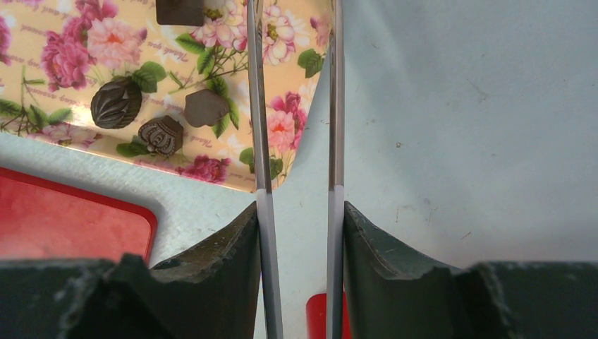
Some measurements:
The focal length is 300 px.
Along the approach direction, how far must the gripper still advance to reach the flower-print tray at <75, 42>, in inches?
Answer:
~4.0in
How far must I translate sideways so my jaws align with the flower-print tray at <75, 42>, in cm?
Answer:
14.2cm to the left
